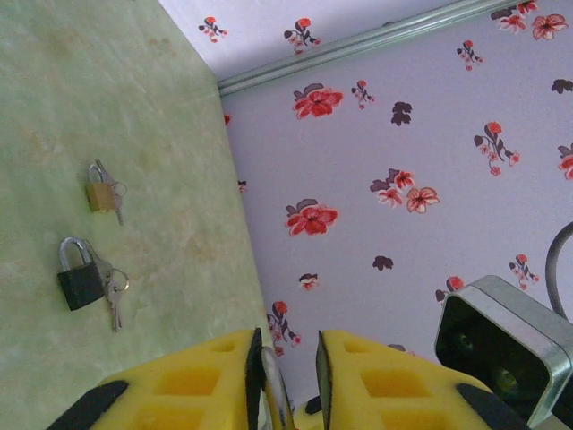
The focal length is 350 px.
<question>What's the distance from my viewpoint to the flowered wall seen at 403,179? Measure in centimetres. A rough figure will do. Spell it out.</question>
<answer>seventy-seven centimetres</answer>
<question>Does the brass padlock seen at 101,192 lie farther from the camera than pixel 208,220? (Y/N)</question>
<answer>N</answer>
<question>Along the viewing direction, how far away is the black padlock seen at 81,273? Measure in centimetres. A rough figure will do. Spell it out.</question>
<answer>twenty-five centimetres</answer>
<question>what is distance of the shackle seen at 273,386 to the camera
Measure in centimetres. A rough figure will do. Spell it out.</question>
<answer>eight centimetres</answer>
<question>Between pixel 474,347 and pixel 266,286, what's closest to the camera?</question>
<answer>pixel 474,347</answer>
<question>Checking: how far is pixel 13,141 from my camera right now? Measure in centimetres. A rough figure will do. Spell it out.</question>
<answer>twenty-four centimetres</answer>
